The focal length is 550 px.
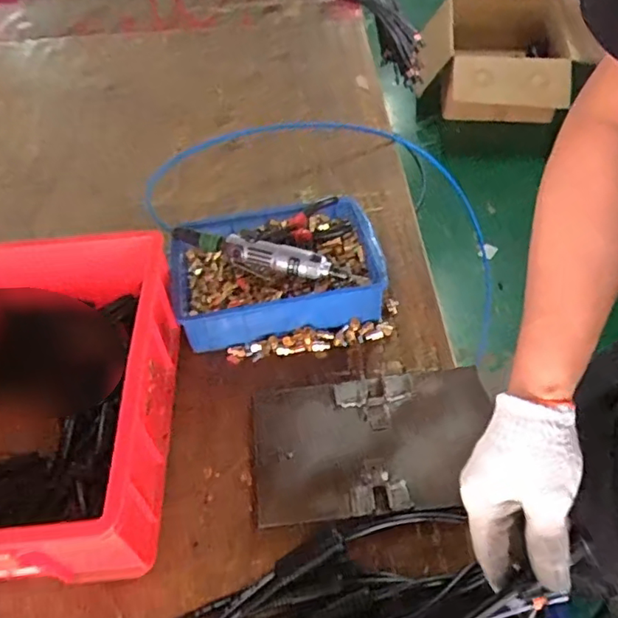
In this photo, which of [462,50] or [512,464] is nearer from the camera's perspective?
[512,464]

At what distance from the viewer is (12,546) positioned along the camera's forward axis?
47.3cm

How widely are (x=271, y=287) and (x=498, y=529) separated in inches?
18.69

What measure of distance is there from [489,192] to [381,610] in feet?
5.713

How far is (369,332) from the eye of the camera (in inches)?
30.44

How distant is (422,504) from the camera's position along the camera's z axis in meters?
0.607

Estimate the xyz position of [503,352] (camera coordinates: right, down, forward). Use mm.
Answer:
(557, 124, 1571)

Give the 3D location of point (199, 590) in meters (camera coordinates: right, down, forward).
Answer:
(-0.114, 0.292, 0.568)

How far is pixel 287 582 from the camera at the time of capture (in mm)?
550

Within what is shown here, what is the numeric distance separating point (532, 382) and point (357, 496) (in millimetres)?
276

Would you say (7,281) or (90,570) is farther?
(7,281)

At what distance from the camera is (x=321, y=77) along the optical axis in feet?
4.083

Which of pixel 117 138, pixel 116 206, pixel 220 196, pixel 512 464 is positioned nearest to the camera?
pixel 512 464

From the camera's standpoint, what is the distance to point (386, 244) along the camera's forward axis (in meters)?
0.885

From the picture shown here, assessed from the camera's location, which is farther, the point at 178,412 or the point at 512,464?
the point at 178,412

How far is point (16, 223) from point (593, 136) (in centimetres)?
102.9

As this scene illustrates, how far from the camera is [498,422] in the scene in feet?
1.406

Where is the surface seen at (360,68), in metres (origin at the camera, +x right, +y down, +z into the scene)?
(0.116, -0.543, 1.239)

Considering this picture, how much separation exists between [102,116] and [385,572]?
3.775ft

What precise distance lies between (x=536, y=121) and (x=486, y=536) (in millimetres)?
2085

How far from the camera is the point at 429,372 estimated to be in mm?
732

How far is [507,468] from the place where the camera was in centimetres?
41.0

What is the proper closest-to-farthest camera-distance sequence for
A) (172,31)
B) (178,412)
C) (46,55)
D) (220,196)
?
1. (178,412)
2. (220,196)
3. (46,55)
4. (172,31)
